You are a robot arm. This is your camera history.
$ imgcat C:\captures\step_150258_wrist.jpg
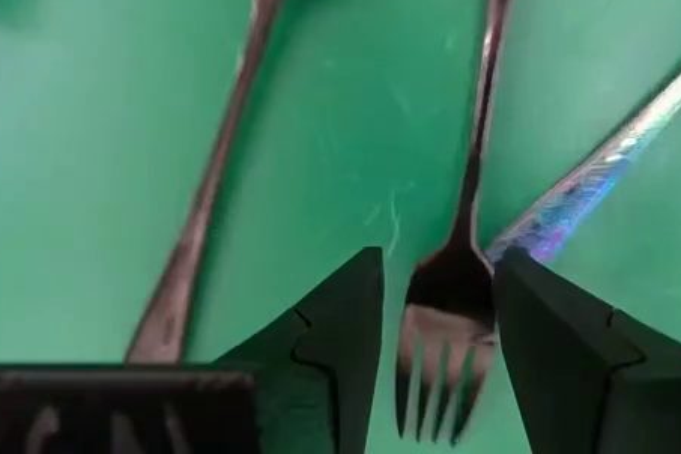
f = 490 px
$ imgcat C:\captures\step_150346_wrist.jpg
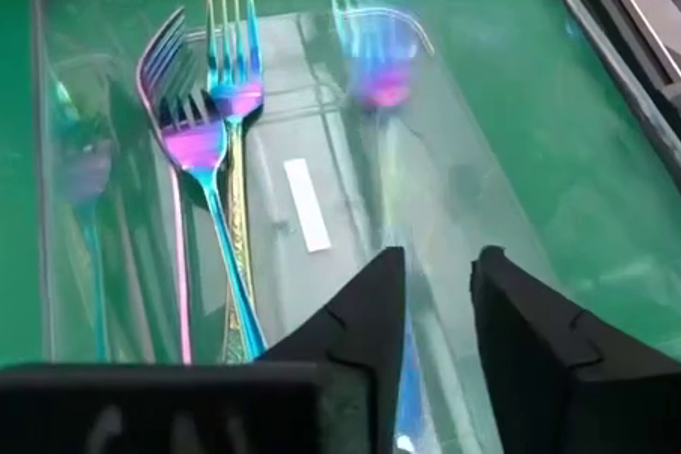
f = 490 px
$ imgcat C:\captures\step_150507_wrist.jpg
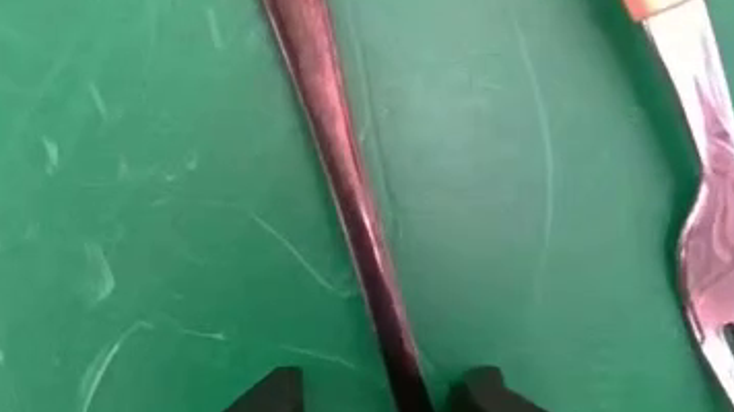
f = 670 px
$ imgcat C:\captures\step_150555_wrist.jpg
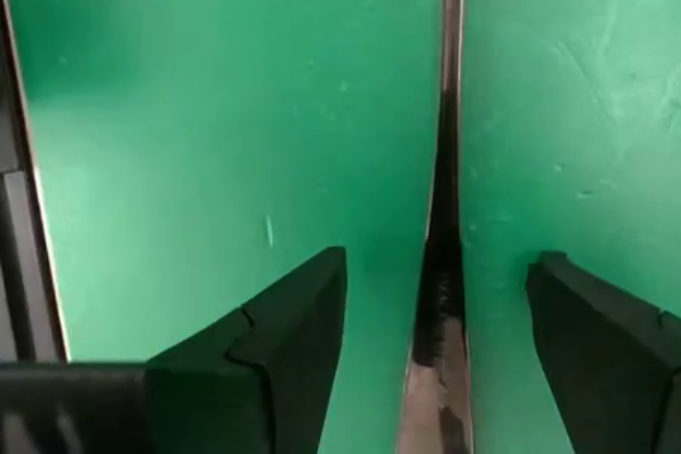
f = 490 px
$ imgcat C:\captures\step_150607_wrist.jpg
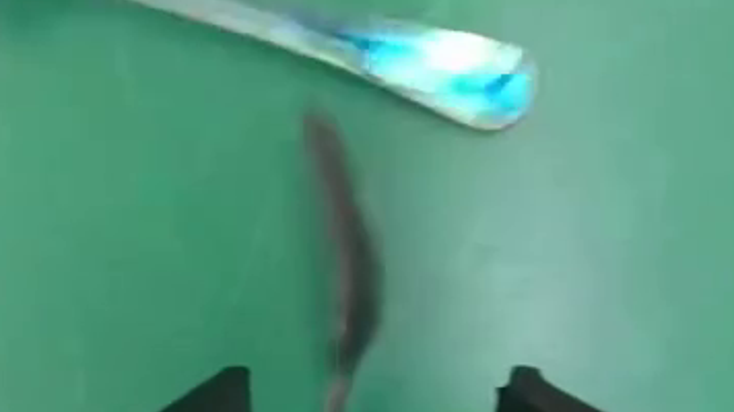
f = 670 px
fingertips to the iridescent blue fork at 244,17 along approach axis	11 cm.
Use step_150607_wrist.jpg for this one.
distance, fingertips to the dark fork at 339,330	7 cm.
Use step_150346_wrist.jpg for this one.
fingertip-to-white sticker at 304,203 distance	11 cm.
